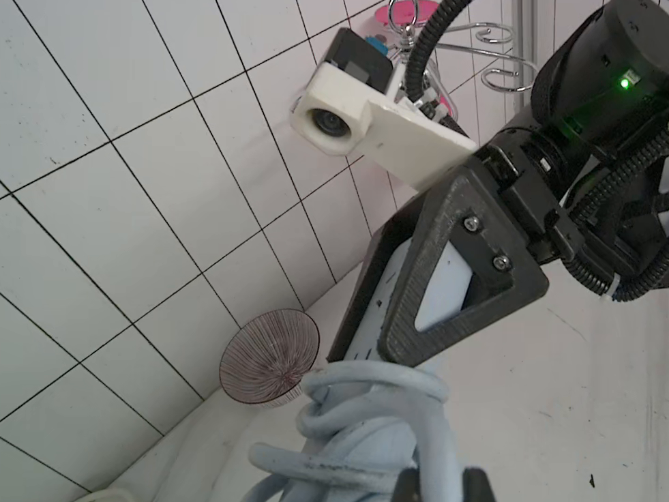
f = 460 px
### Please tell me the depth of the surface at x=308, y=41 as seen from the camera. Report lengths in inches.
Roughly 20.0 inches from the viewpoint.

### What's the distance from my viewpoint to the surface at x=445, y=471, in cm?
It's about 8.6 centimetres away.

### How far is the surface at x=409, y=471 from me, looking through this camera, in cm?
I'd say 9.3 centimetres.

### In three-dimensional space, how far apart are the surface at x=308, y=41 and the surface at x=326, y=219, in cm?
Looks like 21.1 centimetres.

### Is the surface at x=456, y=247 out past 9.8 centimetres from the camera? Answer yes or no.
yes

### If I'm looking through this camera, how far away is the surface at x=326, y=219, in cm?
Roughly 62.5 centimetres from the viewpoint.

